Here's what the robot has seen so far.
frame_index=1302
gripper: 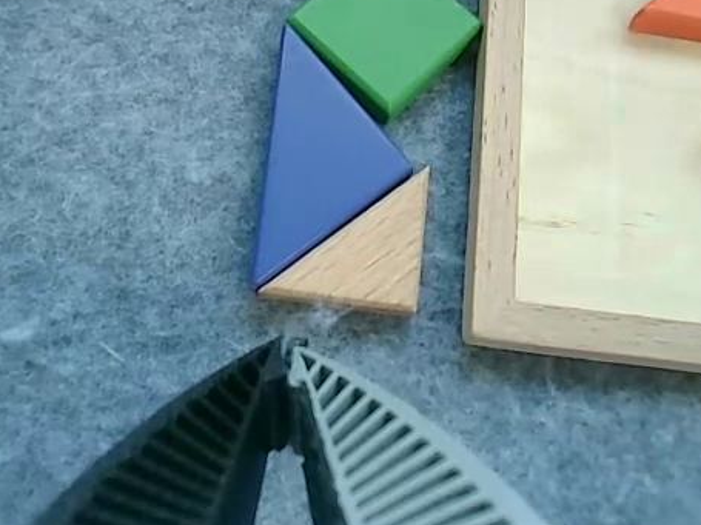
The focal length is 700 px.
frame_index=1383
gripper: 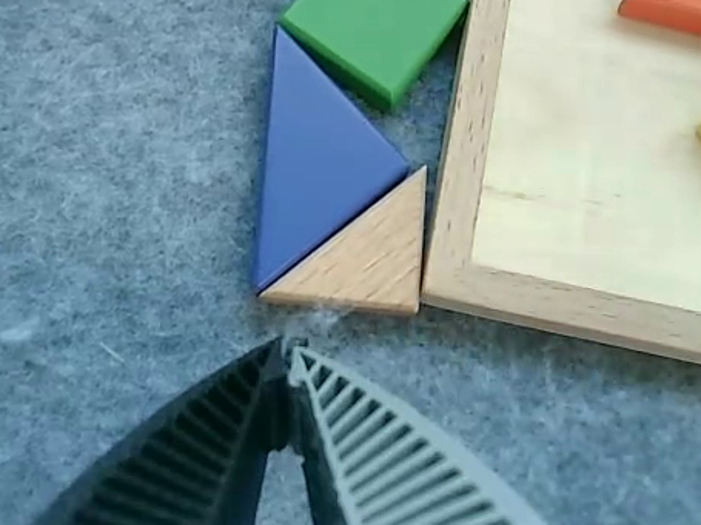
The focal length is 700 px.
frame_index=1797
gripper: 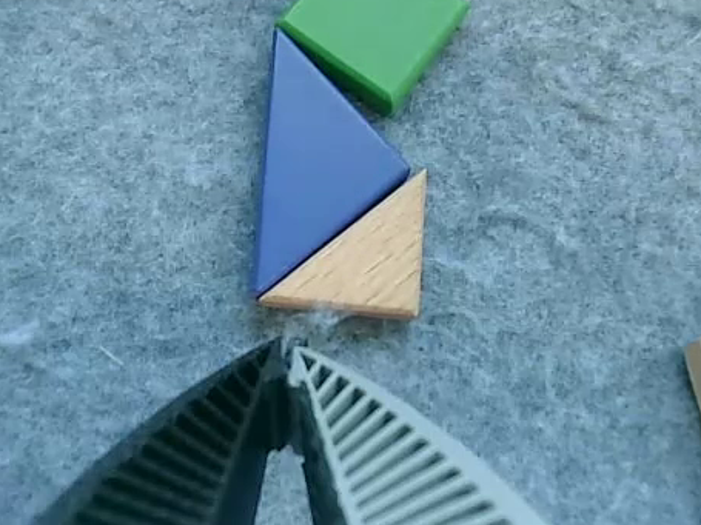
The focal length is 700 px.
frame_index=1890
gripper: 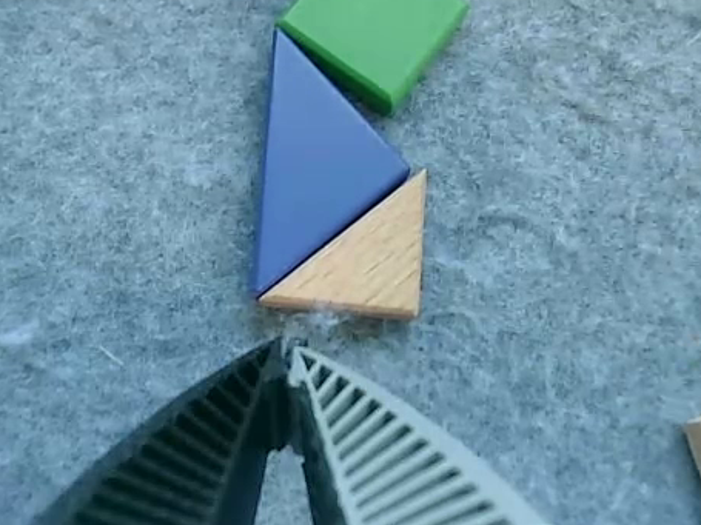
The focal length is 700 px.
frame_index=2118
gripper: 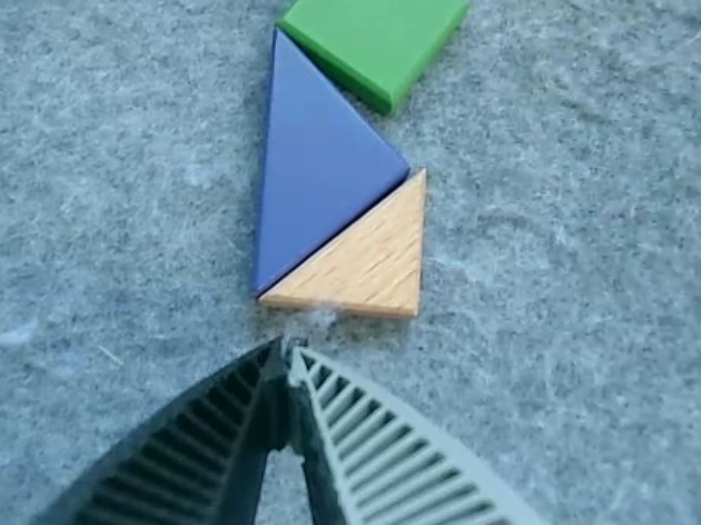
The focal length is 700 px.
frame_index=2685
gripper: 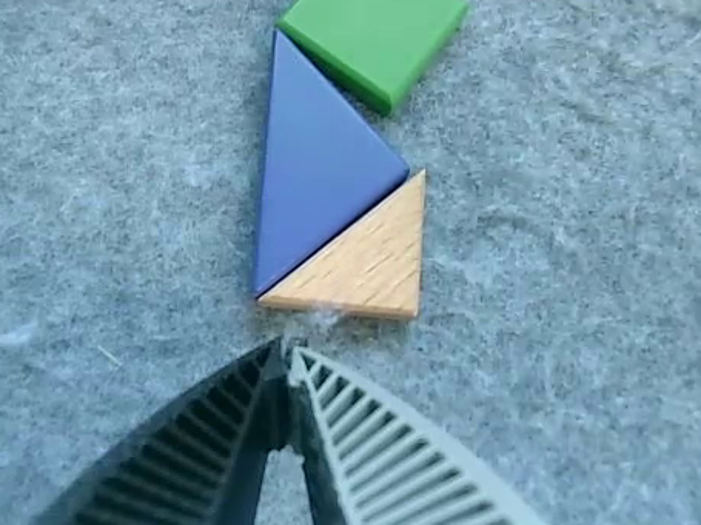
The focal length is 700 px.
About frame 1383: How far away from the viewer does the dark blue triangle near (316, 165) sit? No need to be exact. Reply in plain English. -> The image puts the dark blue triangle near (316, 165) at a depth of 15 cm.
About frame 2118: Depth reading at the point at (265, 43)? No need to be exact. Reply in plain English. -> The image puts the point at (265, 43) at a depth of 17 cm.
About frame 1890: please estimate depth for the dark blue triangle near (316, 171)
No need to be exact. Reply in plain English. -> The distance from the camera to the dark blue triangle near (316, 171) comes out to 15 cm.
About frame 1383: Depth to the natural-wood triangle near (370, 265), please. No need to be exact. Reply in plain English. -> As far as I can tell, the natural-wood triangle near (370, 265) is 15 cm from the camera.
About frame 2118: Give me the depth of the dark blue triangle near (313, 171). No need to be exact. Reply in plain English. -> The dark blue triangle near (313, 171) lies at roughly 16 cm from the camera.
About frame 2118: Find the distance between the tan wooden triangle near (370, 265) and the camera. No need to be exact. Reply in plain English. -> The scene depth at the tan wooden triangle near (370, 265) is 15 cm.
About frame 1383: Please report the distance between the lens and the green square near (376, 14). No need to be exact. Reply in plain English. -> The green square near (376, 14) sits 16 cm from the camera.
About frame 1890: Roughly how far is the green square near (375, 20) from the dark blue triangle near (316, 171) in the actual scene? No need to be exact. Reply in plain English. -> The distance of the green square near (375, 20) from the dark blue triangle near (316, 171) is about 4 cm.
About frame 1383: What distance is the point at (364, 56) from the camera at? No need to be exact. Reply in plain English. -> The z-distance from the camera to the point at (364, 56) is 16 cm.
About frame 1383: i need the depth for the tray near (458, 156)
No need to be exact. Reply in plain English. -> From where the picture was taken, the tray near (458, 156) is about 16 cm away.
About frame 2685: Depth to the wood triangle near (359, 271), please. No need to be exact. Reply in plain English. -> The wood triangle near (359, 271) appears at a camera distance of 15 cm.
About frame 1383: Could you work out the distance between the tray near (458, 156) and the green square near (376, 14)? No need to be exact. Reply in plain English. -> The distance separating the tray near (458, 156) and the green square near (376, 14) is roughly 4 cm.
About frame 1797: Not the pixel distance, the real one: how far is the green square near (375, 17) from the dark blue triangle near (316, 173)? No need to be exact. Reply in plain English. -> The dark blue triangle near (316, 173) lies at a distance from the green square near (375, 17) of about 4 cm.
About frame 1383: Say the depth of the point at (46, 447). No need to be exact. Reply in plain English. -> Relative to the camera, the point at (46, 447) sits at a depth of 13 cm.
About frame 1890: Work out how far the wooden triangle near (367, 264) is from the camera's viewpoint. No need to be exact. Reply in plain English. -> The distance from the camera to the wooden triangle near (367, 264) is 15 cm.
